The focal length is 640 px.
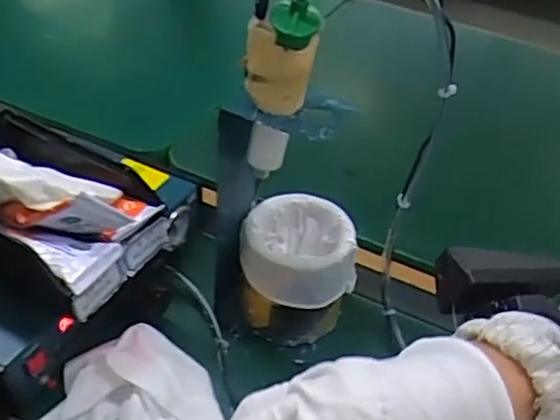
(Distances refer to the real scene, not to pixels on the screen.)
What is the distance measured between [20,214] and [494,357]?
1.121 ft

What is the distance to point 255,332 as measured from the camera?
0.541m

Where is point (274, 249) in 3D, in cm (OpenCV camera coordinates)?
(-0.4, 3.3, 53.1)

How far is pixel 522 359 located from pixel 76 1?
3.543 feet

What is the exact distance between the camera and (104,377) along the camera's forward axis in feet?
1.602

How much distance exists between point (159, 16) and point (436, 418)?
3.347 ft

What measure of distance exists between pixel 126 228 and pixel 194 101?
0.898 metres

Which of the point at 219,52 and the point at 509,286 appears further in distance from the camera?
the point at 219,52

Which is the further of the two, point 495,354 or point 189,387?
point 189,387

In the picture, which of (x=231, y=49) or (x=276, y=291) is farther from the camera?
(x=231, y=49)

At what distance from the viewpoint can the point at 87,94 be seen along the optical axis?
1352 mm

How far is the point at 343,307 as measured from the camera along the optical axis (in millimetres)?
555

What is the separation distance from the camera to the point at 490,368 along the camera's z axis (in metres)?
0.261

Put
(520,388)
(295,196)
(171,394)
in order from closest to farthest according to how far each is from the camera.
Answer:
(520,388)
(171,394)
(295,196)

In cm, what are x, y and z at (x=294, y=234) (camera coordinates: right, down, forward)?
(1.2, 2.0, 53.5)

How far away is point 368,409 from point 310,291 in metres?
0.251

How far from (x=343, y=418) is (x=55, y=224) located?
0.962ft

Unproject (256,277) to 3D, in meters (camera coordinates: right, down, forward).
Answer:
(-0.018, 0.052, 0.496)

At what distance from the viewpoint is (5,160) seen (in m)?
0.467

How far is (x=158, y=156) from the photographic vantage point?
649 millimetres

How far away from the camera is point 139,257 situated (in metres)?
0.482

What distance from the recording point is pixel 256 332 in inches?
21.28

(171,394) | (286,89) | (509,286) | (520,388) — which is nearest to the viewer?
(520,388)
